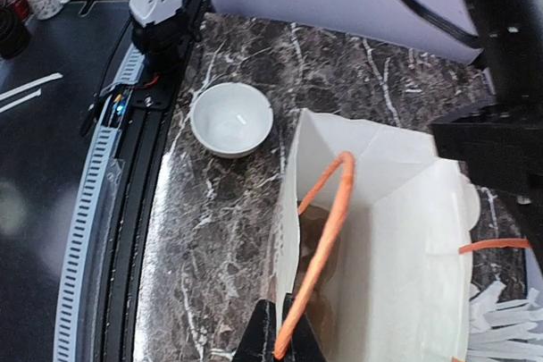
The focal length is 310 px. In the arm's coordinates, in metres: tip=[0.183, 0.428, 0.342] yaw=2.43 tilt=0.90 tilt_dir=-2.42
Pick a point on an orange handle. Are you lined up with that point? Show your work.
Orange handle: at (280, 349)
Where the gripper would land, going straight down: (239, 295)
Gap right in the picture ≈ -0.004 m
Gap up in the picture ≈ -0.009 m
Picture right, in the arm's axes = (cos(yaw), sin(yaw)) = (cos(2.43), sin(2.43)) = (-0.757, 0.653)
Picture up, in the arm's axes = (-sin(yaw), cos(yaw)) = (-0.653, -0.757)
Move = gap right * picture right + gap up * picture up = -0.004 * (-0.757, 0.653) + (-0.009) * (-0.653, -0.757) = (0.009, 0.004) m
New position = tip + move = (0.183, 0.428) + (0.009, 0.004) = (0.192, 0.432) m
Distance to move = sqrt(0.009^2 + 0.004^2) = 0.010 m
Lined up (within 0.02 m)? 0.010 < 0.02, so yes
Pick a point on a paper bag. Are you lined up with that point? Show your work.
Paper bag: at (391, 298)
Where the gripper would land, going straight down: (239, 295)
Gap right in the picture ≈ 0.129 m
Gap up in the picture ≈ -0.005 m
Picture right, in the arm's axes = (cos(yaw), sin(yaw)) = (cos(2.43), sin(2.43)) = (-0.757, 0.653)
Picture up, in the arm's axes = (-sin(yaw), cos(yaw)) = (-0.653, -0.757)
Move = gap right * picture right + gap up * picture up = 0.129 * (-0.757, 0.653) + (-0.005) * (-0.653, -0.757) = (-0.094, 0.088) m
New position = tip + move = (0.183, 0.428) + (-0.094, 0.088) = (0.089, 0.516) m
Distance to move = sqrt((-0.094)^2 + 0.088^2) = 0.129 m
Lined up (within 0.02 m)? 0.129 >= 0.02, so no
